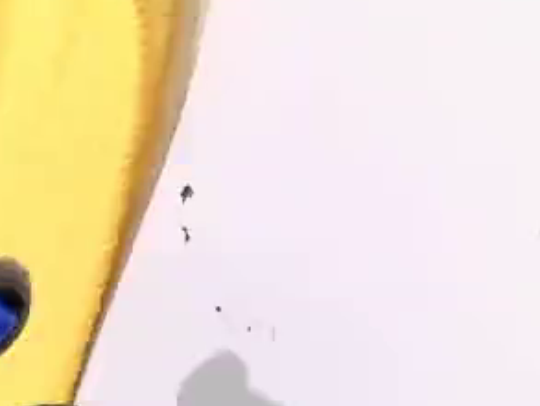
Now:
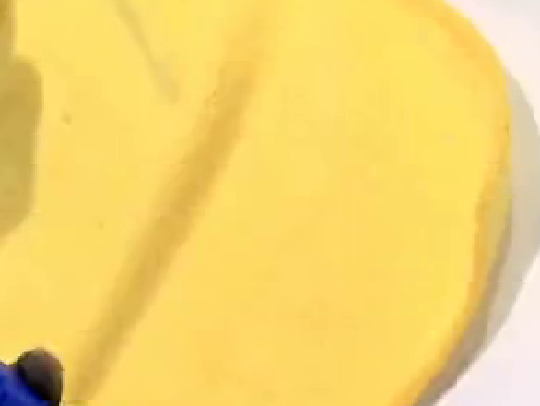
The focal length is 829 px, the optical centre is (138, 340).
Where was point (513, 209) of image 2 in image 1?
out of view
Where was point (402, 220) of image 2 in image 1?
[87, 24]
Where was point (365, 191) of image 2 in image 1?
[62, 20]
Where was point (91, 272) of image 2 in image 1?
out of view
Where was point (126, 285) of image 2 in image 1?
out of view
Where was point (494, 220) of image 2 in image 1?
out of view
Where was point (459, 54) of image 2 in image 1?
out of view
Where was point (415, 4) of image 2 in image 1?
out of view
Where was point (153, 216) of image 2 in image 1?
out of view
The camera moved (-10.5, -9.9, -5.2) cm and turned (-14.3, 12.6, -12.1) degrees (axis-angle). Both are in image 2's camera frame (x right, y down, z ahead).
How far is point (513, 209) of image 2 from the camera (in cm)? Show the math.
Same point in image 1: out of view, so can't triangulate
Depth by eye ≈ 21.0 cm
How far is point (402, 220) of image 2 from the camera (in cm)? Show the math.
Same point in image 1: (87, 24)
Lens distortion: small
With the camera's turn undone = (87, 24) rotated by (14.3, -12.6, 12.1) degrees = (-17, -285)
Parallax in y = -285 − 220 = -505 px
Pixels from centre = -285 − 340 = -625 px
Depth = (focal length × move down − pixels from centre × move ahead) ÷ parallax = (829 × (-9.9) − (-625) × (-5.2)) ÷ (-505) = (-8207.1 − 3250) ÷ (-505) = -11457.1 ÷ (-505) = 22.7 cm
